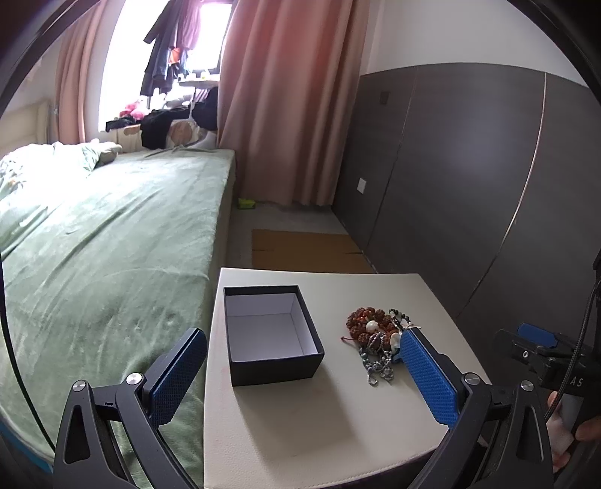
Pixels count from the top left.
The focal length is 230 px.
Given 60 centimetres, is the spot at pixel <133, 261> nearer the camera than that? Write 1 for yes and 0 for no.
1
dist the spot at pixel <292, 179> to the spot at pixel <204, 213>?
As the crow flies, the spot at pixel <292, 179> to the spot at pixel <204, 213> is 1.104 metres.
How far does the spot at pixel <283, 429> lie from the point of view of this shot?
Seen from the camera, the spot at pixel <283, 429> lies at a depth of 0.200 metres.
